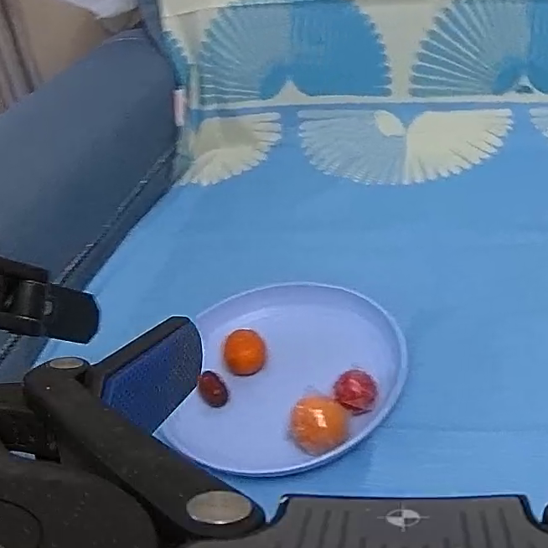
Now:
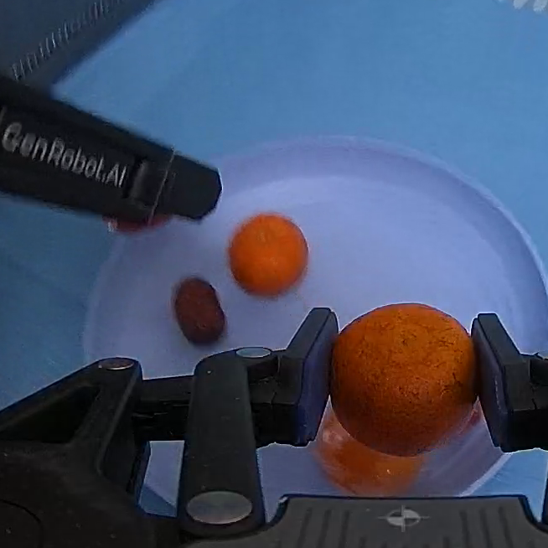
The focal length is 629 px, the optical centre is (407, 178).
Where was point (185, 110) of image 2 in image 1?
[171, 292]
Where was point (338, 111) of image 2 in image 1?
[266, 275]
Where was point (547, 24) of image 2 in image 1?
[390, 190]
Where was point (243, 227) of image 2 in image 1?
[226, 339]
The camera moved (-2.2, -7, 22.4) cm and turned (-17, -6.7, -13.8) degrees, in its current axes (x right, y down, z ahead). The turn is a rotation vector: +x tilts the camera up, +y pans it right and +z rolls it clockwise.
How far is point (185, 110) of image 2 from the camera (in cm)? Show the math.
Same point in image 1: (171, 292)
Lens distortion: too large to triangulate
Depth by eye: about 37.6 cm
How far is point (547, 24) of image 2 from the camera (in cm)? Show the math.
Same point in image 1: (390, 190)
Lens distortion: too large to triangulate
Depth by eye: about 44.1 cm
